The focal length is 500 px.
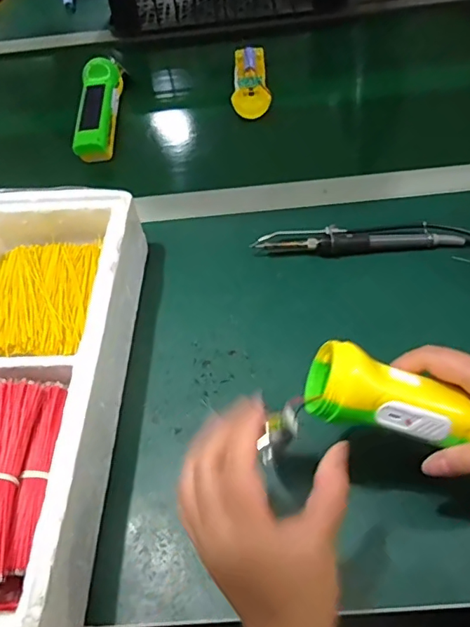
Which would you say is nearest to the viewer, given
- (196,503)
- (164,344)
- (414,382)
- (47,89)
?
(196,503)

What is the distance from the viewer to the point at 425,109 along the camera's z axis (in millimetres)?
809

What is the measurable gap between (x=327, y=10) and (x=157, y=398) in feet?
2.411

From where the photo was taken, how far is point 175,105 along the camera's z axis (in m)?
0.920

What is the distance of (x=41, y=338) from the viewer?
0.444m

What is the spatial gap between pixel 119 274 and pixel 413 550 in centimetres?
32.6

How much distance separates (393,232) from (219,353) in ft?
0.730

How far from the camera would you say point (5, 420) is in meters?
0.365

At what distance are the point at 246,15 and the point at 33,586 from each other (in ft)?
2.845

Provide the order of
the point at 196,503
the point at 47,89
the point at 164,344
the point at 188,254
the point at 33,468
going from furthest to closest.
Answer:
the point at 47,89, the point at 188,254, the point at 164,344, the point at 33,468, the point at 196,503

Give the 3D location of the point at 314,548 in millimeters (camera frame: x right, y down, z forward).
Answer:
(43, 129, 273)

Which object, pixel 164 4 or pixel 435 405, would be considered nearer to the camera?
pixel 435 405

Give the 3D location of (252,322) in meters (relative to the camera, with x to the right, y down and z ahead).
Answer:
(0.017, 0.009, 0.490)

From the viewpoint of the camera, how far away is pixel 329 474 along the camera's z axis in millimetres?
281

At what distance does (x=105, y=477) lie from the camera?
405mm

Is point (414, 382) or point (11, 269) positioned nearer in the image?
point (414, 382)

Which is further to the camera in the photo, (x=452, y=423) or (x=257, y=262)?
(x=257, y=262)

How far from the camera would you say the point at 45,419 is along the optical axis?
38.2 cm

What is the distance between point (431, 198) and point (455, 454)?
332mm

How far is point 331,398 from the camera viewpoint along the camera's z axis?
308mm

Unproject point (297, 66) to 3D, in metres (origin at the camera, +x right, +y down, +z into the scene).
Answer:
(0.112, -0.441, 0.891)

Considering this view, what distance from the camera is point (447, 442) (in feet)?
1.041

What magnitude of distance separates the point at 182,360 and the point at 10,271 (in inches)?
7.70
